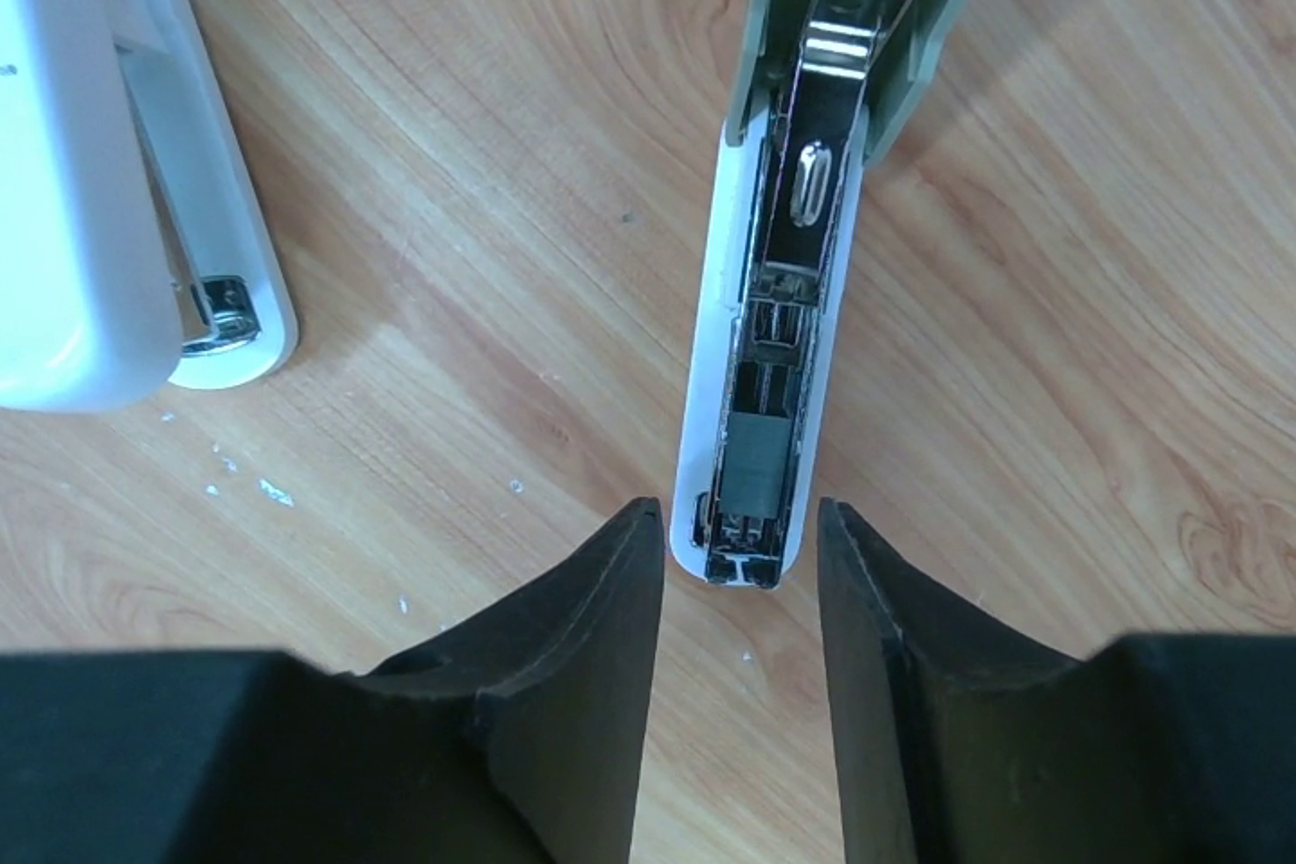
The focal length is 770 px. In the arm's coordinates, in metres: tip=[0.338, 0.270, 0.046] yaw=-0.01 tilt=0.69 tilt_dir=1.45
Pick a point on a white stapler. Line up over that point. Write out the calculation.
White stapler: at (135, 292)
Going straight down, the gripper lands at: (709, 513)
Gap right in the picture ≈ -0.088 m
Gap up in the picture ≈ 0.045 m
Picture right, in the arm's axes = (cos(yaw), sin(yaw)) = (cos(-0.01), sin(-0.01)) = (1.000, -0.010)
Picture up, in the arm's axes = (-sin(yaw), cos(yaw)) = (0.010, 1.000)
Move = gap right × picture right + gap up × picture up = -0.088 × (1.000, -0.010) + 0.045 × (0.010, 1.000) = (-0.088, 0.046) m
New position = tip + move = (0.338, 0.270) + (-0.088, 0.046) = (0.250, 0.316) m
Length of the move = √((-0.088)² + 0.046²) = 0.099 m
Lined up before the move (within 0.02 m)? 0.099 ≥ 0.02, so no
